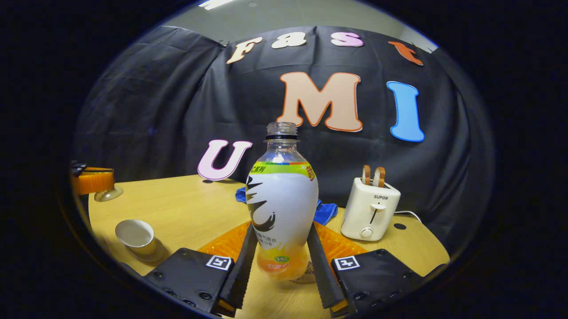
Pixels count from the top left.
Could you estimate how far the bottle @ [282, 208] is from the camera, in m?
0.083 m

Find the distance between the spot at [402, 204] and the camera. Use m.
0.368 m

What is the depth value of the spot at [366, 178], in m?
0.306 m

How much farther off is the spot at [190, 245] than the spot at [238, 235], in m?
0.085 m

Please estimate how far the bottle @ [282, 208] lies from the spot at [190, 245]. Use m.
0.261 m

